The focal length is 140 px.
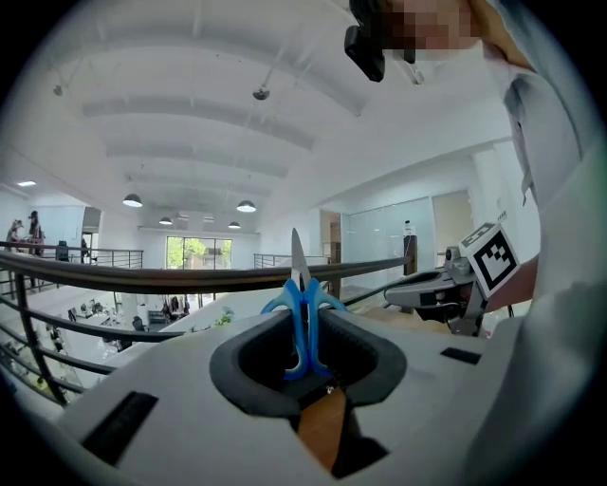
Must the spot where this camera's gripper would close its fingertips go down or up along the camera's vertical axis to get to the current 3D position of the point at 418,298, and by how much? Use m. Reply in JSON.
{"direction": "down", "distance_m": 0.024}

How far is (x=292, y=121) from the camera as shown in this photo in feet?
9.36

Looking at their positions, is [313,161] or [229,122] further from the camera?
[313,161]

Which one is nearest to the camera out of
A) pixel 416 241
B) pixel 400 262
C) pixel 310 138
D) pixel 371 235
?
pixel 400 262

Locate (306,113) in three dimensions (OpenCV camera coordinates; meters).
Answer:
(0.072, -2.891, 2.625)

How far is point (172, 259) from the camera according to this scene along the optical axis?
4.65 meters

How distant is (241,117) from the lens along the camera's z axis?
8.471ft

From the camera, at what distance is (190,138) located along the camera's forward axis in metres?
2.72

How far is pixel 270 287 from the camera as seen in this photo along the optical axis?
610mm

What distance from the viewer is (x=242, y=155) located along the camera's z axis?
377.9 centimetres

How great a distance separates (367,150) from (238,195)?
5.02 meters

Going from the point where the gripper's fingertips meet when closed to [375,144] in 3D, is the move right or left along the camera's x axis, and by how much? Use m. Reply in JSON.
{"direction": "right", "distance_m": 1.354}

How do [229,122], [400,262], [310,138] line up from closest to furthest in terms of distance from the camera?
[400,262], [229,122], [310,138]

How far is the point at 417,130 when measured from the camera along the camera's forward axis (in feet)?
5.23

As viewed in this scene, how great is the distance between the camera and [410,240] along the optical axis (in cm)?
187.1

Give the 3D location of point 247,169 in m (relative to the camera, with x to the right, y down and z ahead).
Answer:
(-1.895, -2.378, 4.328)

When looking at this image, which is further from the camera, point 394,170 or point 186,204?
point 186,204

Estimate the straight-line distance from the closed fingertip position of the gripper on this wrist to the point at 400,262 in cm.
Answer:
182.3

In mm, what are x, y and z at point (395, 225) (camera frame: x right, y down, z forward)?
(2771, -451, 3903)

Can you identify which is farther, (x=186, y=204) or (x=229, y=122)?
(x=186, y=204)

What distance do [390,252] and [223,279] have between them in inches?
180.51

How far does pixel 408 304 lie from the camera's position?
0.539 feet

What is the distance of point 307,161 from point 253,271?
4.17 meters

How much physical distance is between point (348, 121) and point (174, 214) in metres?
7.04

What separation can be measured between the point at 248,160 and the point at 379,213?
179.32 inches

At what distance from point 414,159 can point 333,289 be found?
3.09 m

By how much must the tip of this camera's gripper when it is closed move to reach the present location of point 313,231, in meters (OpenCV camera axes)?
(0.277, -0.321, 4.034)
